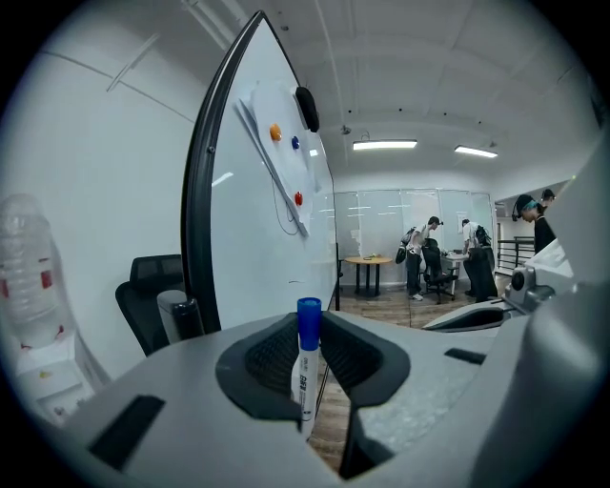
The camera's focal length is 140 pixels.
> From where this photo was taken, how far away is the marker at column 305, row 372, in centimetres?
10.9 centimetres
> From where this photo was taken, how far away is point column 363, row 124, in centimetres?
254.7 centimetres
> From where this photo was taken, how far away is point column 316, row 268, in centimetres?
46.8 centimetres
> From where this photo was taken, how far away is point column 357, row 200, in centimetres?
332.4 centimetres
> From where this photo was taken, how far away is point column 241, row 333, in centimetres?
7.1 centimetres
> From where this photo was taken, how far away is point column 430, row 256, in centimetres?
206.3 centimetres
